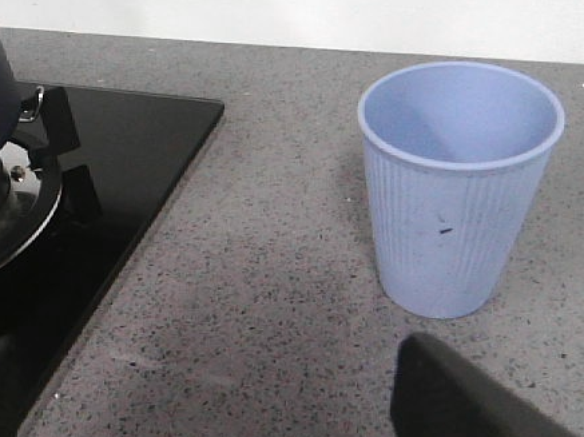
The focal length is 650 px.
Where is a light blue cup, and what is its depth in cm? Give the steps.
Position in the image: (460, 132)
Endpoints: (386, 290), (484, 63)
Size in the image = √((484 − 386)² + (290 − 63)²) = 247 px
True size ≈ 12.0 cm
Depth = focal length × true size ÷ size in the image = 650 × 12.0 ÷ 247 = 31.6 cm
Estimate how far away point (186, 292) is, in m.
0.371
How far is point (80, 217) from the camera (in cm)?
42.3
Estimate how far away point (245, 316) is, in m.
0.352
